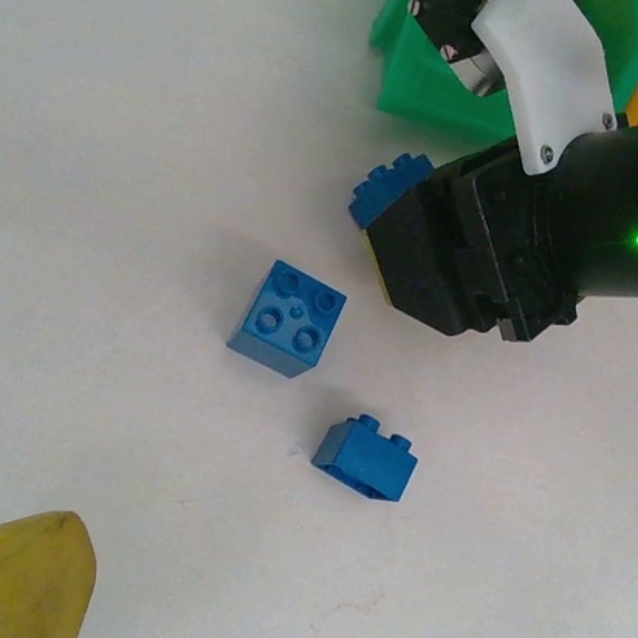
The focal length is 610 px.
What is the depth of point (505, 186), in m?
0.194
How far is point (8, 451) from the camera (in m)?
0.219
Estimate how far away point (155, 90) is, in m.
0.271
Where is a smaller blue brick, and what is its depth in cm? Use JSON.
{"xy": [366, 457], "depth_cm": 23.7}
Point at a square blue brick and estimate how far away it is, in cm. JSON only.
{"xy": [288, 318], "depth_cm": 23.1}
